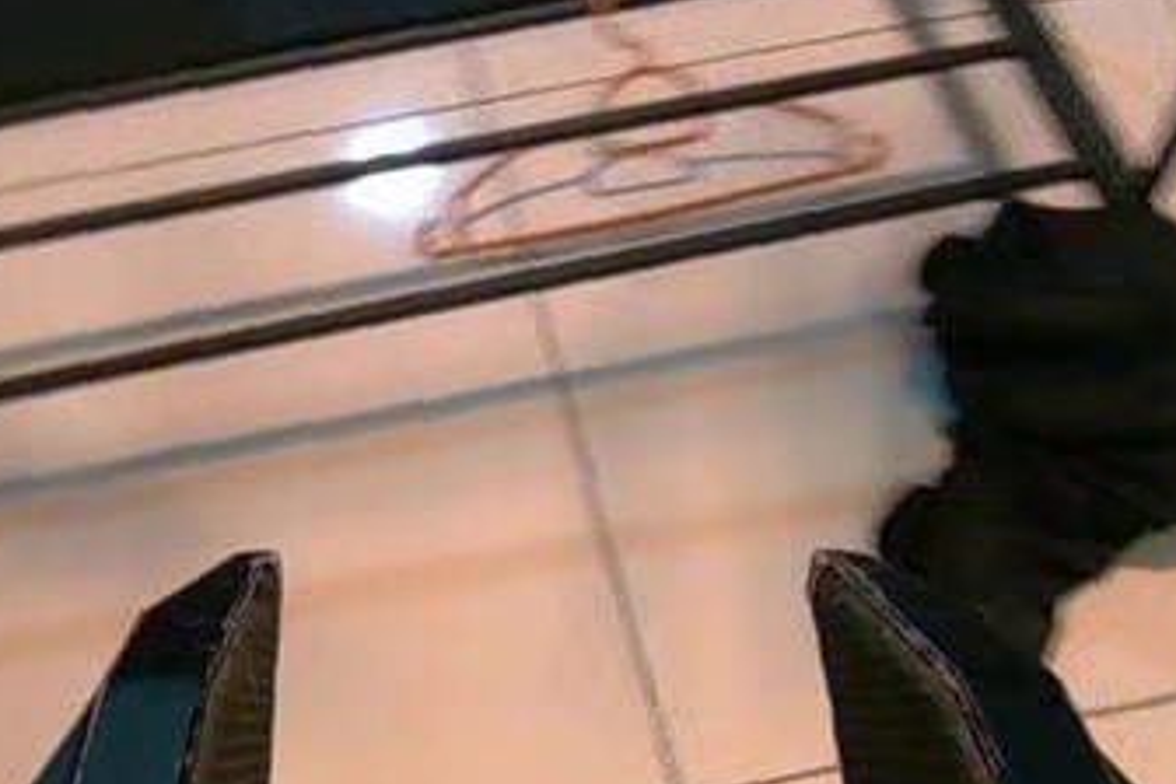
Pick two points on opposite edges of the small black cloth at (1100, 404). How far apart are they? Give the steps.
Real size ≈ 23.5 cm
Endpoints: (1072, 587), (1132, 207)
Size in the image = sqrt((1132 - 1072)^2 + (587 - 207)^2) = 385 px
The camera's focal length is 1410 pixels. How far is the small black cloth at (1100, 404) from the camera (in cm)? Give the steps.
Depth = focal length * real size / size in the image = 1410 * 23.5 / 385 = 86.1 cm
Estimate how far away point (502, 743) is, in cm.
84.1
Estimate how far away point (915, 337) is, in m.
0.968
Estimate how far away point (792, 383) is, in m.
0.951
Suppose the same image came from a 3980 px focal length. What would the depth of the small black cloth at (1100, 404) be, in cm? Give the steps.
Depth = focal length * real size / size in the image = 3980 * 23.5 / 385 = 242.9 cm
